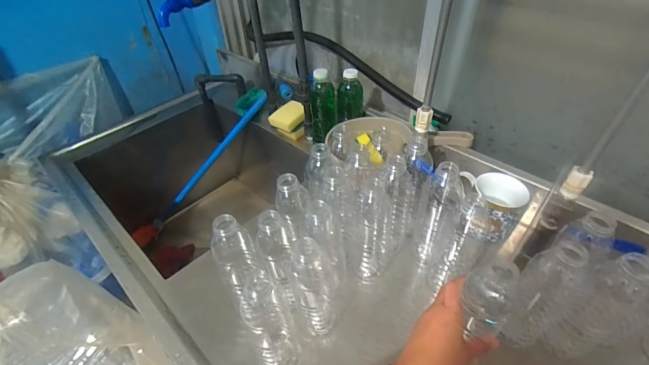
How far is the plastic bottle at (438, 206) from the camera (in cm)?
55.3
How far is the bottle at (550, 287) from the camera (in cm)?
44.3
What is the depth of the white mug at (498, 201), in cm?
61.5
